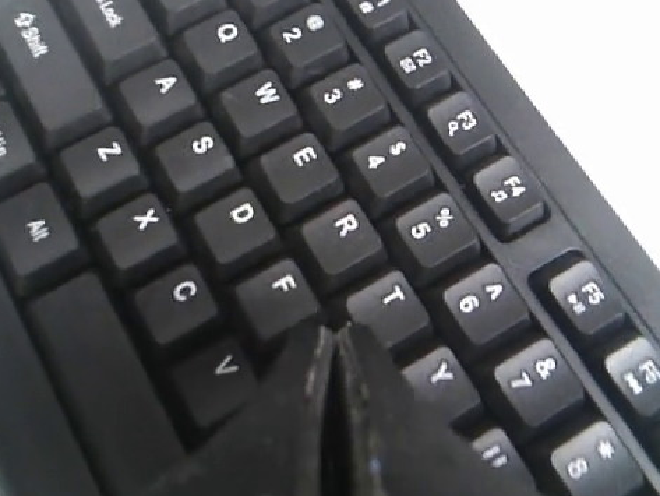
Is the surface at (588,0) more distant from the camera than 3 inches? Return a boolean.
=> True
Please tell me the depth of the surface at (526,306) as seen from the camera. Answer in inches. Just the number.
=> 5.7
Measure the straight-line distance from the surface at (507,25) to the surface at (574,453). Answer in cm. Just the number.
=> 11.4
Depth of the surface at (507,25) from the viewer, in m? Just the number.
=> 0.190
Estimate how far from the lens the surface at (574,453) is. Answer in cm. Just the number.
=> 13.7
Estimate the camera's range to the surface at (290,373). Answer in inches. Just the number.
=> 3.8
